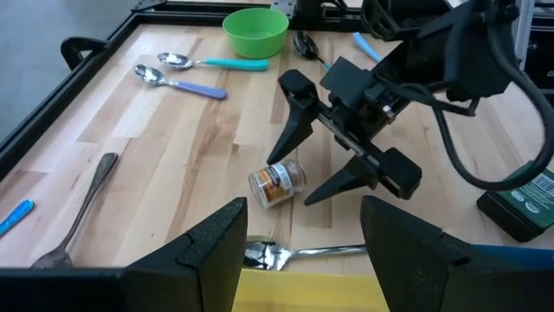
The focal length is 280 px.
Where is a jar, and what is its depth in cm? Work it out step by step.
Position in the image: (277, 184)
Opposite edges: (253, 193), (303, 171)
Size in pixels = sqrt((303 - 253)**2 + (193 - 171)**2) = 55 px
Physical size ~ 6.0 cm
Distance = focal length * physical size / size in pixels = 280 * 6.0 / 55 = 30.5 cm
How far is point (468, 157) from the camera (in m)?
0.36
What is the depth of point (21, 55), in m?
2.20
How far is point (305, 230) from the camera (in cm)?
30.0
